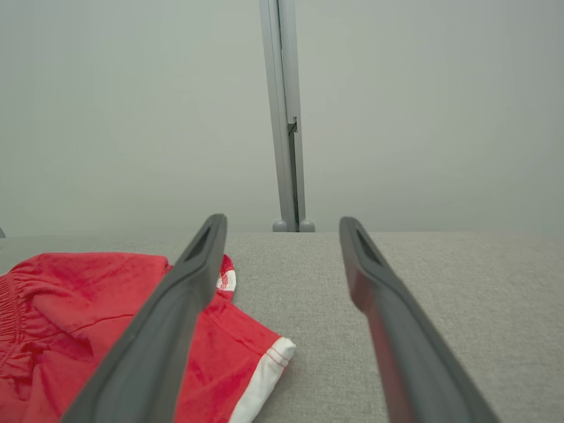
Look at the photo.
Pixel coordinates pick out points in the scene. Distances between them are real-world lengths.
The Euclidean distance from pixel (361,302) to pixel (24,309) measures 330 mm.
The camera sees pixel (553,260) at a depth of 327 mm.
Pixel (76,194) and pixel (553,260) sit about 1045 mm from each other.
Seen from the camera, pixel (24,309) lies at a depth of 265 mm.
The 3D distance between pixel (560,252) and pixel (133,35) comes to 853 mm.
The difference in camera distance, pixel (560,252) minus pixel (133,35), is -274 mm.
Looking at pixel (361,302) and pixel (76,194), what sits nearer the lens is pixel (361,302).
